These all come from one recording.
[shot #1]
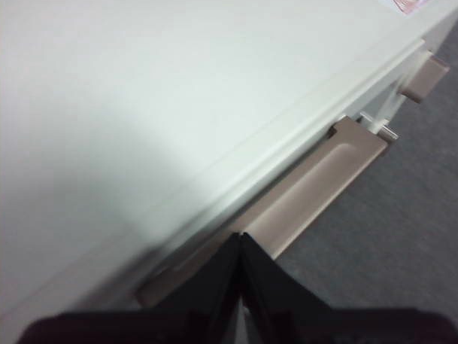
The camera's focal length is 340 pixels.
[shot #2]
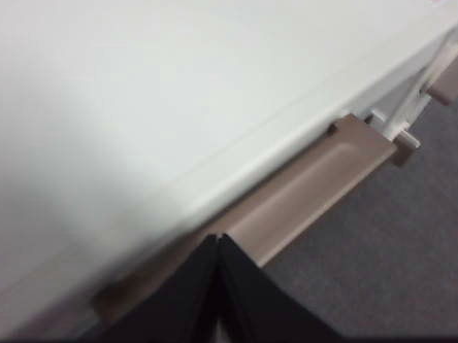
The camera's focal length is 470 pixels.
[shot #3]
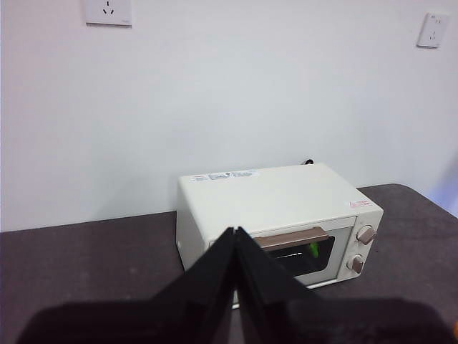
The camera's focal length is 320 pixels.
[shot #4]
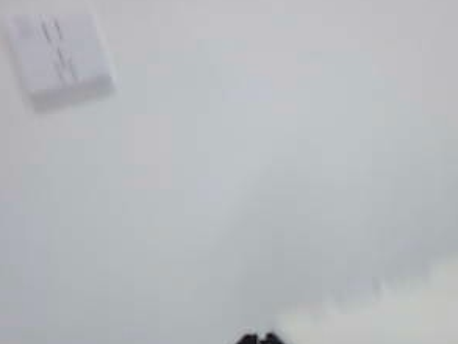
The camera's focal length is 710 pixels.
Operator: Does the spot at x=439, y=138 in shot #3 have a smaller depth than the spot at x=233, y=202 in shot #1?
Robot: No.
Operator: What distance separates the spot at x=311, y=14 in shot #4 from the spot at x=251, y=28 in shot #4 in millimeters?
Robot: 74 mm.
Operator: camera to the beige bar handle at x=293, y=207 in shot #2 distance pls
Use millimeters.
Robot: 179 mm.
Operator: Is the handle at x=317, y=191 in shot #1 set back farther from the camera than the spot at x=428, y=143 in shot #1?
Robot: No.
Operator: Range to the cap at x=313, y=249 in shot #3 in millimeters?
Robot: 625 mm.
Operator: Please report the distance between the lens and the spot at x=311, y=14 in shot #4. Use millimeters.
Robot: 825 mm.
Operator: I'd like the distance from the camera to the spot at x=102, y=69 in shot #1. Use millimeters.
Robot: 174 mm.
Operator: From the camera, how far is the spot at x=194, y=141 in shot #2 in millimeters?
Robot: 173 mm.
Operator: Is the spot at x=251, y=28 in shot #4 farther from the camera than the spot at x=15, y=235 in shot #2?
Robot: Yes.
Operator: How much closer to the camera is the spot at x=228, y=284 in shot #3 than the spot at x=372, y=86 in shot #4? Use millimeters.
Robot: 743 mm.
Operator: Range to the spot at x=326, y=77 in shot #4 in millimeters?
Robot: 833 mm.
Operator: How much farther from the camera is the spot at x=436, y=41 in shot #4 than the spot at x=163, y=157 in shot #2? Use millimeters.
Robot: 691 mm.
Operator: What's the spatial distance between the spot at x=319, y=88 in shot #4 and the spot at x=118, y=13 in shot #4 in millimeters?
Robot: 242 mm.
